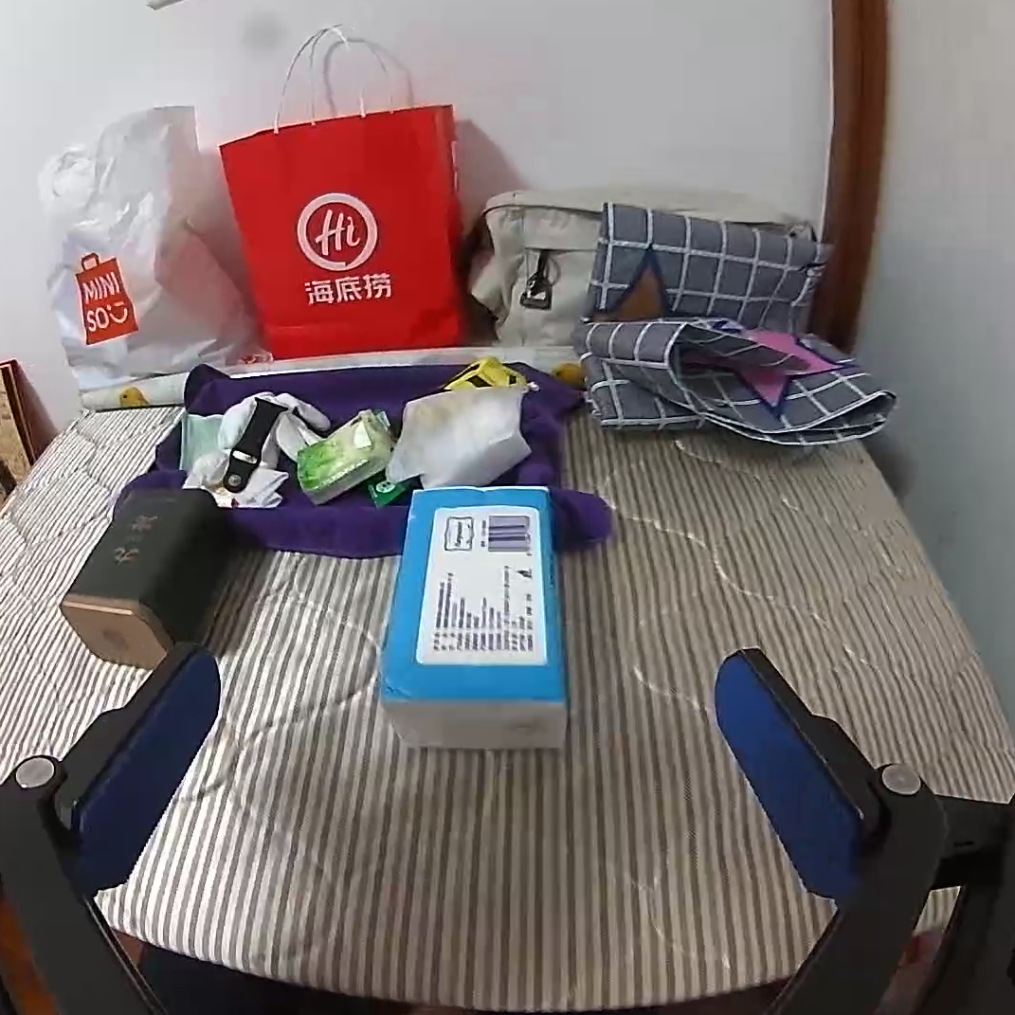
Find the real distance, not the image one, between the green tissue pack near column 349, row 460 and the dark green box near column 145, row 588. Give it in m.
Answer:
approx. 0.188 metres
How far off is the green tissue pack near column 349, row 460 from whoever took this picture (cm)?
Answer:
approx. 44.8 centimetres
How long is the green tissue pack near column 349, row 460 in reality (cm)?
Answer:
approx. 8.6 centimetres
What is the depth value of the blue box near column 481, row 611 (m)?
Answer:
approx. 0.297 metres
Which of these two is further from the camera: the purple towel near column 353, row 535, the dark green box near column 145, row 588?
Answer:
the purple towel
